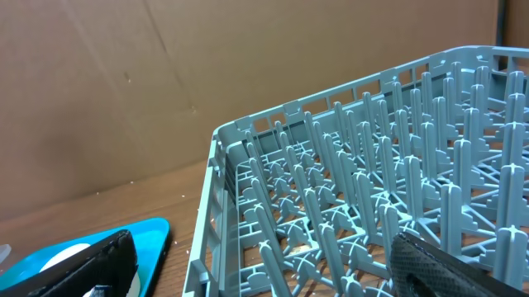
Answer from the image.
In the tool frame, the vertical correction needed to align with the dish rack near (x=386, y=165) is 8.2 cm down.
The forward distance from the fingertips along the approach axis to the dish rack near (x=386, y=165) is 21.3 cm.
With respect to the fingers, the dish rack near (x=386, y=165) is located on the right.
